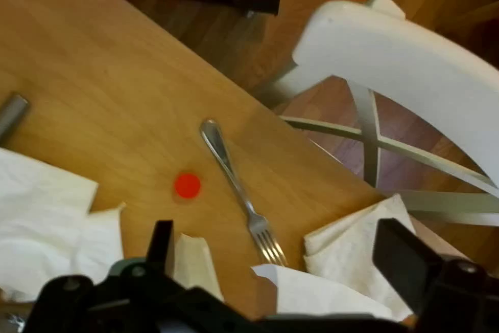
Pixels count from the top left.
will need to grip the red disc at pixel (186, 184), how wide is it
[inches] Close to 1.3 in.
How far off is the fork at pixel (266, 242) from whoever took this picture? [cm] 49.8 cm.
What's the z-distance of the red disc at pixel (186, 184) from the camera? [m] 0.469 m or so.
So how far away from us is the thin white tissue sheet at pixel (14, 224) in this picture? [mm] 435 mm.
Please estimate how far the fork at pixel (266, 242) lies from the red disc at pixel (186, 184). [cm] I'd say 13.2 cm.
